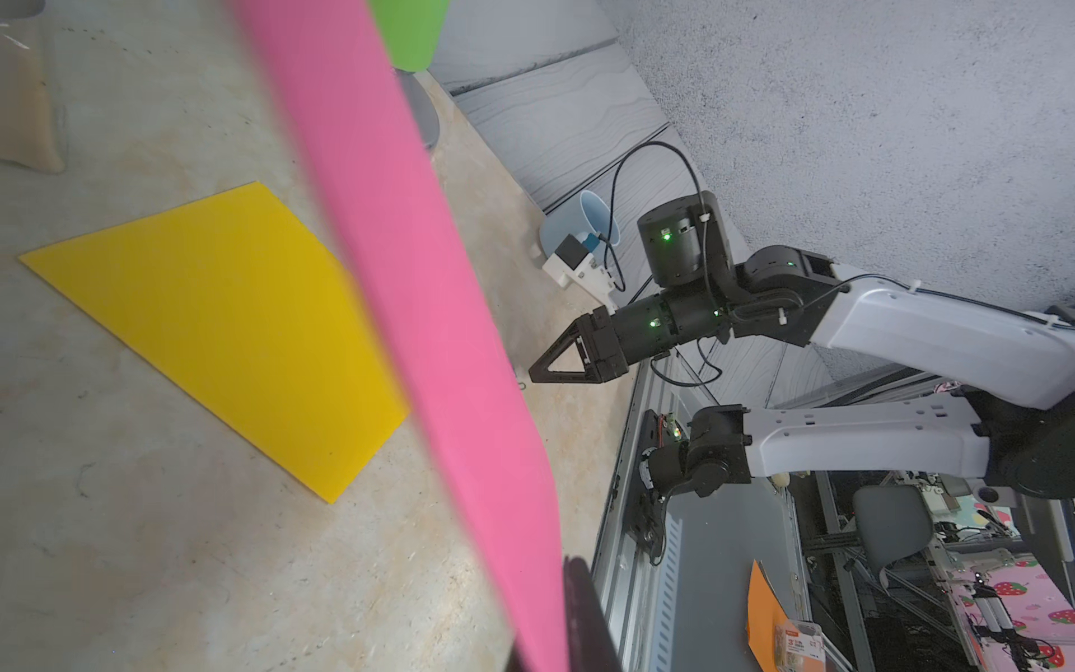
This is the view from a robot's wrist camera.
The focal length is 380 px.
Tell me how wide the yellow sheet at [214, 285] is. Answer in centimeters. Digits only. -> 14.6
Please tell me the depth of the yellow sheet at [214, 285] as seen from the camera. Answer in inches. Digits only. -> 10.2
